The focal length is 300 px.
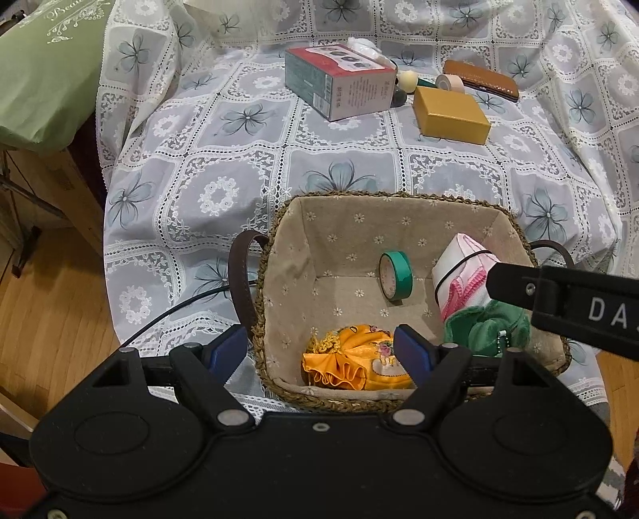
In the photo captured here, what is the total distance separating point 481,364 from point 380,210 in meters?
0.206

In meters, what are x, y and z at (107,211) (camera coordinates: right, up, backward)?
(-0.260, 0.059, -0.292)

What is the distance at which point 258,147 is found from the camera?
0.309 m

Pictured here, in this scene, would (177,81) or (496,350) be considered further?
(177,81)

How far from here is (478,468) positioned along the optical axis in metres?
0.039

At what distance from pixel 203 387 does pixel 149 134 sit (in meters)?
0.402

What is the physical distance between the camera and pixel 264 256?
0.222m

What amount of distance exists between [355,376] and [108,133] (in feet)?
1.400

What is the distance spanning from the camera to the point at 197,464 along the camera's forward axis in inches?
1.67

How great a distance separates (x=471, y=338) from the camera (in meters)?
0.211

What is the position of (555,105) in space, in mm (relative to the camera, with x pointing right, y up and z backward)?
(410, 269, -346)

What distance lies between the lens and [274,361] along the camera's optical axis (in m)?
0.173

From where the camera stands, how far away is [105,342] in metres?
0.774

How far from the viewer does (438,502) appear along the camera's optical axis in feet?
0.112

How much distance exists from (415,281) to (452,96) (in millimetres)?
255

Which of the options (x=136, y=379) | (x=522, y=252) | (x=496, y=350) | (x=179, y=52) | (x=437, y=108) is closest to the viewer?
(x=136, y=379)

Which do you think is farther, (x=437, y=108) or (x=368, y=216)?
(x=437, y=108)

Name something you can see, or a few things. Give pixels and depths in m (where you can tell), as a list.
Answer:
- folded white-and-pink cloth [463, 276]: 0.244 m
- lined woven basket [399, 224]: 0.282 m
- brown case [481, 80]: 0.421 m
- green pillow [44, 72]
- red-topped box [340, 84]: 0.301 m
- yellow box [451, 116]: 0.302 m
